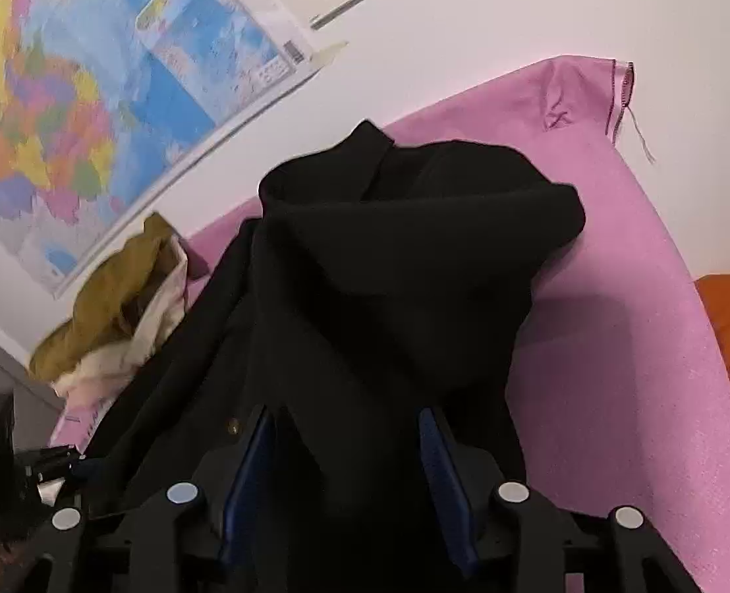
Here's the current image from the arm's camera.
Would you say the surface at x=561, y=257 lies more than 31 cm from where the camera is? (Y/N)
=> N
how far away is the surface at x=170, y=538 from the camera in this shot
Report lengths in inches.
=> ~2.2 in
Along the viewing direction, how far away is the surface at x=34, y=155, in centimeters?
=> ~51.1 cm
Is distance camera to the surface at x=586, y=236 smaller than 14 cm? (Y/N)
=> N
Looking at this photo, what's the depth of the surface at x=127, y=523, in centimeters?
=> ~6.3 cm
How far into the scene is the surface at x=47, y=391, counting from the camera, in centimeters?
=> ~135.7 cm
